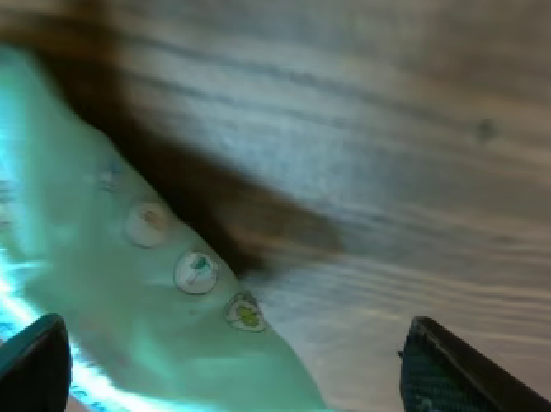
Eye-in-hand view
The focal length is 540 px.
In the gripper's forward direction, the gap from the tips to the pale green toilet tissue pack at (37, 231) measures 0.02 metres.
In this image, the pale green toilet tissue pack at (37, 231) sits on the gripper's left.
